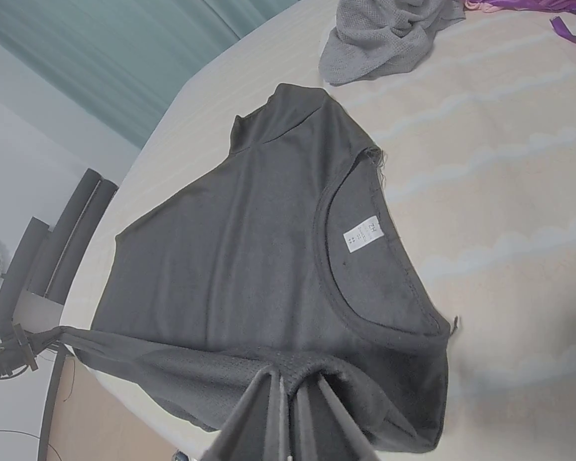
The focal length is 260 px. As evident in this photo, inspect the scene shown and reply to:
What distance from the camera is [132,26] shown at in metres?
1.274

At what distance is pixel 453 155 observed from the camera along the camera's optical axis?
0.194 m

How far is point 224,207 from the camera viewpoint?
1.150 ft

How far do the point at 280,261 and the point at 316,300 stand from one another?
0.058 m

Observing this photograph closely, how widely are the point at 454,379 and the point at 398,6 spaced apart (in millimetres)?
379

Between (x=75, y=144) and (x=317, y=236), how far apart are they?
255.0 cm

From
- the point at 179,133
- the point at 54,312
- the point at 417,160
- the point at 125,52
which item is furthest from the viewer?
the point at 54,312

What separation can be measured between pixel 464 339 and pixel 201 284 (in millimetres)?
271

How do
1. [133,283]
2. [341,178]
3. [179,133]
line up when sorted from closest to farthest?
[341,178]
[133,283]
[179,133]

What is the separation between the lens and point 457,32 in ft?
0.846

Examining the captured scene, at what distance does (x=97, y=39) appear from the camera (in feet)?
4.298

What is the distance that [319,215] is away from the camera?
0.806ft

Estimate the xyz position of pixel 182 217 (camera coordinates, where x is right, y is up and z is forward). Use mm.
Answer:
(-179, 22, 417)

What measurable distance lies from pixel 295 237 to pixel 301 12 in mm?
907

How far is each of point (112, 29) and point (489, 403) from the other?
2291mm

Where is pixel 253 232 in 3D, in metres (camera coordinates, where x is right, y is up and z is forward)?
(-0.039, -0.002, 0.289)

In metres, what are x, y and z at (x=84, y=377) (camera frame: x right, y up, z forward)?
(-1.451, -1.042, 1.369)

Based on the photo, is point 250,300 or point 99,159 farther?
point 99,159

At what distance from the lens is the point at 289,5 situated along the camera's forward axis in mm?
1163

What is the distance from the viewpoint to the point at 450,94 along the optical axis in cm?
22.1

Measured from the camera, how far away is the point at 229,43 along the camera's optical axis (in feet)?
4.597

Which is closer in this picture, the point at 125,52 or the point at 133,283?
the point at 133,283
